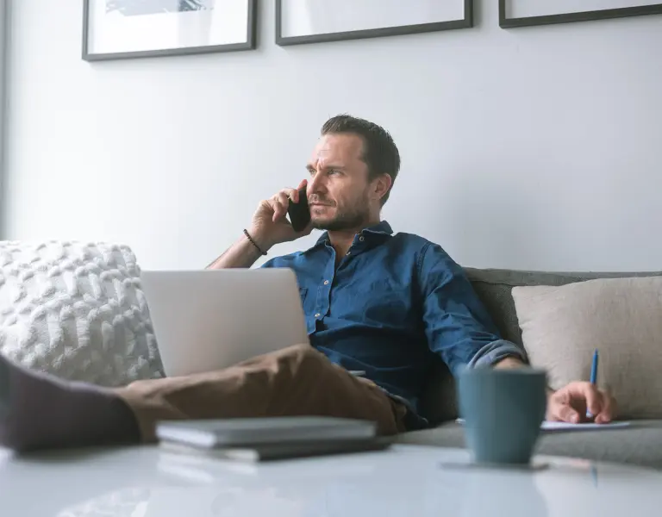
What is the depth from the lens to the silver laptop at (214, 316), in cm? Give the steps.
Opposite edges: (151, 322), (305, 322)
Real size parallel to the image plane ≈ 24.4 cm
Apparent size = 305 − 151 = 154 px
Focal length ≈ 800 px
Distance from the camera = focal length × real size ÷ apparent size = 800 × 24.4 ÷ 154 = 126.8 cm
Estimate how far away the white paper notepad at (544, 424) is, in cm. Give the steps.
Opposite edges: (457, 423), (629, 426)
Real size parallel to the image plane ≈ 27.7 cm
Apparent size = √((629 − 457)² + (426 − 423)²) = 172 px
Distance from the camera = focal length × real size ÷ apparent size = 800 × 27.7 ÷ 172 = 128.8 cm
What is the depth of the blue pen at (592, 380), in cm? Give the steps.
Opposite edges: (595, 348), (589, 419)
Real size parallel to the image plane ≈ 12.9 cm
Apparent size = √((595 − 589)² + (419 − 348)²) = 71 px
Distance from the camera = focal length × real size ÷ apparent size = 800 × 12.9 ÷ 71 = 145.4 cm
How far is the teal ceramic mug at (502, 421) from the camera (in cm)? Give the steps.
Opposite edges: (502, 369), (502, 464)
Real size parallel to the image plane ≈ 9.7 cm
Apparent size = 464 − 369 = 95 px
Distance from the camera = focal length × real size ÷ apparent size = 800 × 9.7 ÷ 95 = 81.7 cm
